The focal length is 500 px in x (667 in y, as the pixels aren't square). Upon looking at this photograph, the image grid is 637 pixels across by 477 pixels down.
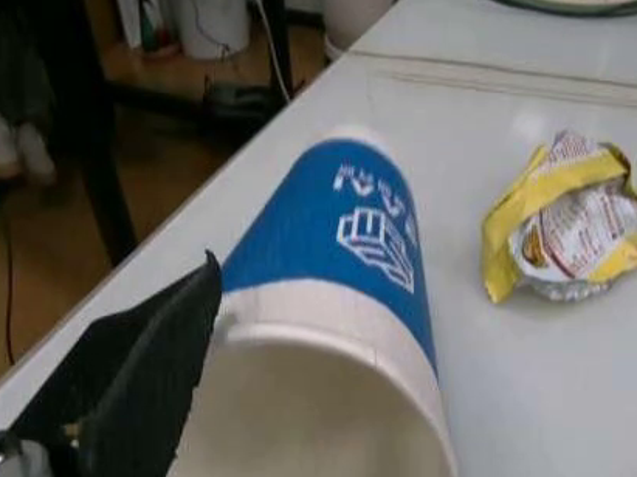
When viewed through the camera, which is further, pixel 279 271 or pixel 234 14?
pixel 234 14

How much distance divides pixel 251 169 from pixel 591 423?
0.23 meters

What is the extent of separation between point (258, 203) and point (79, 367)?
22.4cm

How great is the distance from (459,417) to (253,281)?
103 mm

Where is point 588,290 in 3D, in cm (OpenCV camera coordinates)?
(12.9, 1.8, 22.3)

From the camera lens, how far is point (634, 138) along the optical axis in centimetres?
31.2

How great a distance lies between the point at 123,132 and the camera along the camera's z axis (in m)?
2.22

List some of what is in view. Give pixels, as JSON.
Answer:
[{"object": "cup", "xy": [335, 391]}]

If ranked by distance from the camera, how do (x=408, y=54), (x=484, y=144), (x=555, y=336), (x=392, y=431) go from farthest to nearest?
(x=408, y=54)
(x=484, y=144)
(x=555, y=336)
(x=392, y=431)

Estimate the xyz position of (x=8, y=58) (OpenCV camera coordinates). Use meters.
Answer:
(-0.975, -0.429, 1.747)

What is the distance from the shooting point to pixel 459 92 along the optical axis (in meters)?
0.38

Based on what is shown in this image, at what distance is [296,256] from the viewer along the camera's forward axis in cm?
14.5

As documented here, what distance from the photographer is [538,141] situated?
0.32 m

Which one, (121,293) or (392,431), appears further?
(121,293)

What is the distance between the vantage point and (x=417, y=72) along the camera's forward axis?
40.8cm

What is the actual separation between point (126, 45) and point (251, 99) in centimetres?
132.8

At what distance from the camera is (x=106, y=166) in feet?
3.74

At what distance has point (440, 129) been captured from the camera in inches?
13.54
